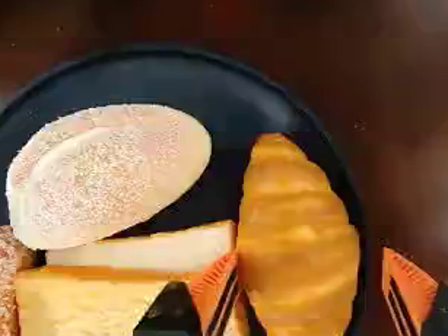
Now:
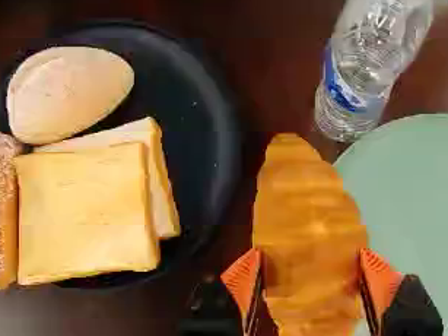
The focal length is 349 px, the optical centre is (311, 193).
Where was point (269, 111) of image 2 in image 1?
[413, 227]
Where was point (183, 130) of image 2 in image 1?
hidden
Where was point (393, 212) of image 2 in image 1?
out of view
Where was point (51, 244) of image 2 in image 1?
out of view
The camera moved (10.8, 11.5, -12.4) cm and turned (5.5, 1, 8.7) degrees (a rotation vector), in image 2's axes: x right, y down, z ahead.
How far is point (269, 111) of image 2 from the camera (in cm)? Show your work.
In image 1: (413, 227)
Lens distortion: small
With the camera's turn undone = (413, 227) rotated by (-5.5, -1, -8.7) degrees = (414, 245)
Shift in x = 414 − 269 = 145 px
Pixels from centre = 414 − 311 = 103 px
Depth = (focal length × move right − pixels from centre × move ahead) ÷ shift = (349 × 10.8 − 103 × (-12.4)) ÷ 145 = (3769.2 − (-1277.2)) ÷ 145 = 5046.4 ÷ 145 = 34.8 cm
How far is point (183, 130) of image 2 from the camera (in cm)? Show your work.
In image 1: hidden, so can't triangulate
Depth by eye ≈ 33.7 cm
